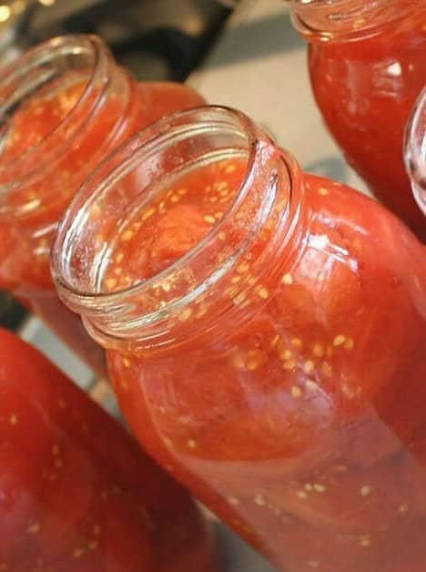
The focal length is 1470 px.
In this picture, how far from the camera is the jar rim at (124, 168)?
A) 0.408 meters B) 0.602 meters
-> A) 0.408 meters
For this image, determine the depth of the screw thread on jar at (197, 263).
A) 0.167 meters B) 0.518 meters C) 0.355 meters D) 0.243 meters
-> C) 0.355 meters
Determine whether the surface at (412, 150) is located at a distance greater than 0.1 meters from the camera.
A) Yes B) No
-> A) Yes
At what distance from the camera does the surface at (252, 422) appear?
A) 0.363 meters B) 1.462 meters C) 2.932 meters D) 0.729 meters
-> A) 0.363 meters
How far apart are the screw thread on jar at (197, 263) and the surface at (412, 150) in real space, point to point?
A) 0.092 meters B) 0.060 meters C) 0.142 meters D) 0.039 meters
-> B) 0.060 meters
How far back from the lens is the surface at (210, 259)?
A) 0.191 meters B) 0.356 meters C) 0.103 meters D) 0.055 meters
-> B) 0.356 meters
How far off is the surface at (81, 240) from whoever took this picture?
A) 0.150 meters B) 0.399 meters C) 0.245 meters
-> B) 0.399 meters
